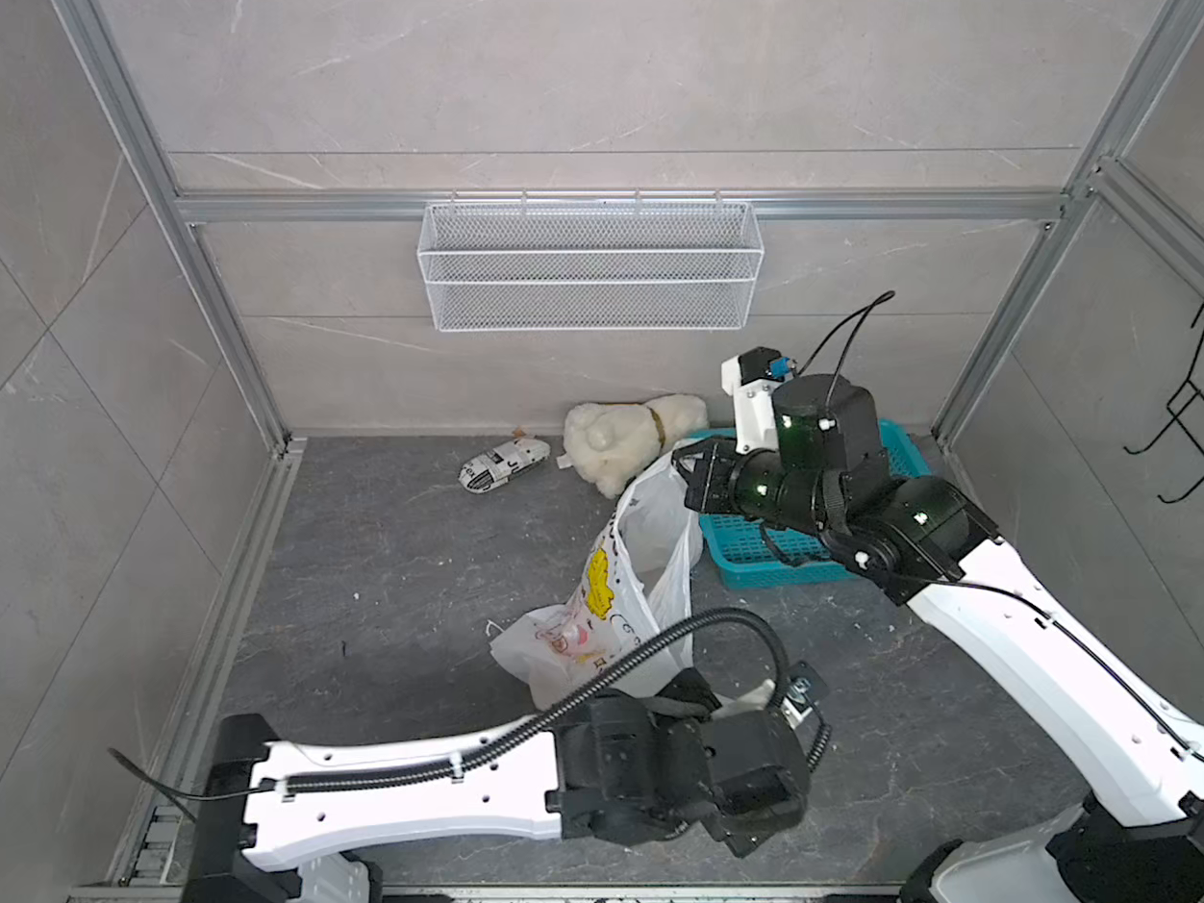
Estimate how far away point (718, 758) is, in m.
0.441
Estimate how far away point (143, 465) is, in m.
0.907
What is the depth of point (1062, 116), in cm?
86.7
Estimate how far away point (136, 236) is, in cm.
88.3
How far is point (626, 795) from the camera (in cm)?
40.8
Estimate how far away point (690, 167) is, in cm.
91.2
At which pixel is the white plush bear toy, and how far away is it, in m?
(608, 444), 1.064 m
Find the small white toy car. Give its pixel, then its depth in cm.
(492, 468), 113.7 cm
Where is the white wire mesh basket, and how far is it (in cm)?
(697, 273), 90.3 cm
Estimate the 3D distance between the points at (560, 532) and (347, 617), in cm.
33.7
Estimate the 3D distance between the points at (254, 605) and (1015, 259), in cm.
121.5
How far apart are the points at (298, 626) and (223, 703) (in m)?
0.134
